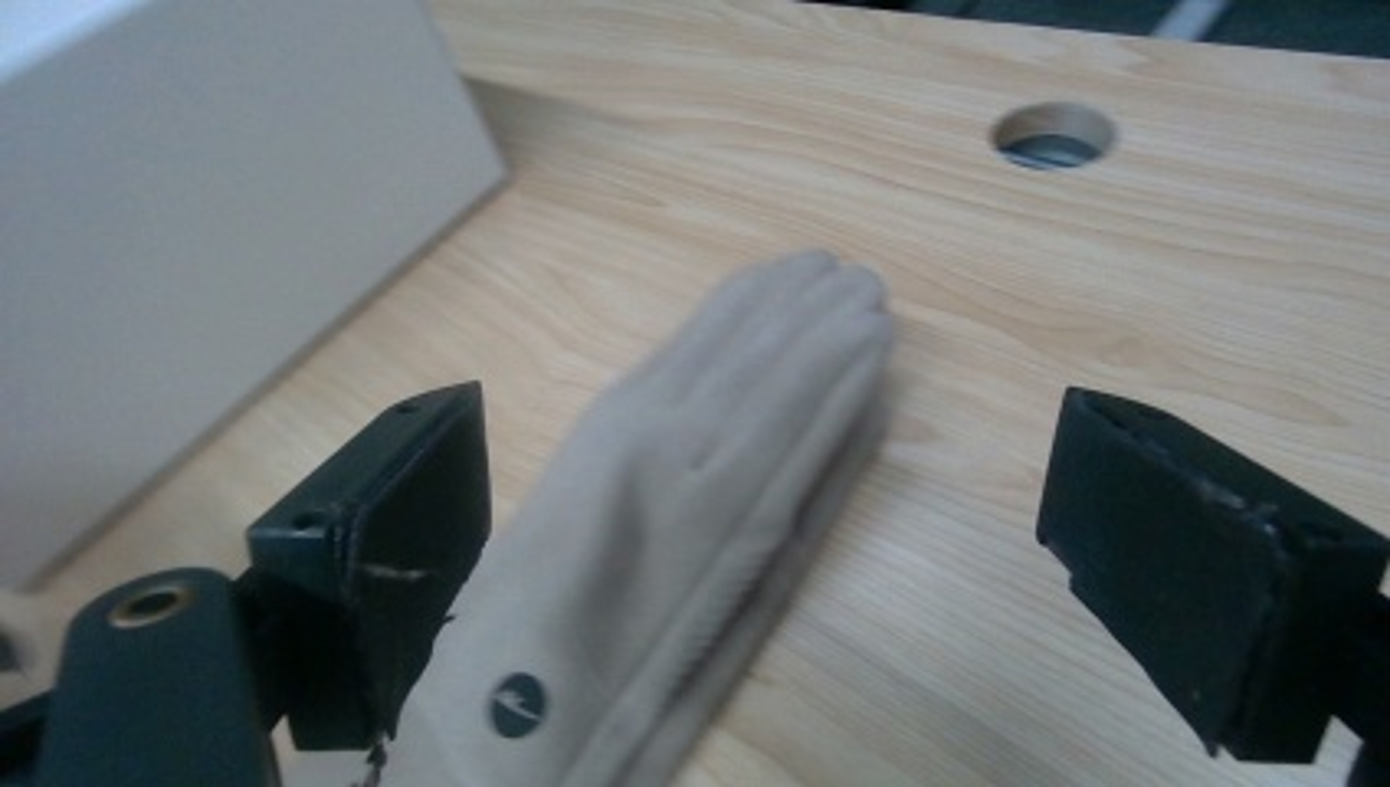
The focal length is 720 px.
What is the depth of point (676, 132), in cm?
37.6
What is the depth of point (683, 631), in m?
0.197
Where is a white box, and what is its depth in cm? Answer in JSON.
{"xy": [247, 149], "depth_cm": 28.0}
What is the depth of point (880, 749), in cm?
18.1
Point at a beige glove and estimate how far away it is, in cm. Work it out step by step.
Location: (621, 601)
Edges: (546, 473), (770, 622)
Size in pixels = √((770 − 546)² + (622 − 473)²) = 269 px
Physical size ≈ 7.9 cm
Distance from the camera = focal length × physical size / size in pixels = 720 × 7.9 / 269 = 21.1 cm
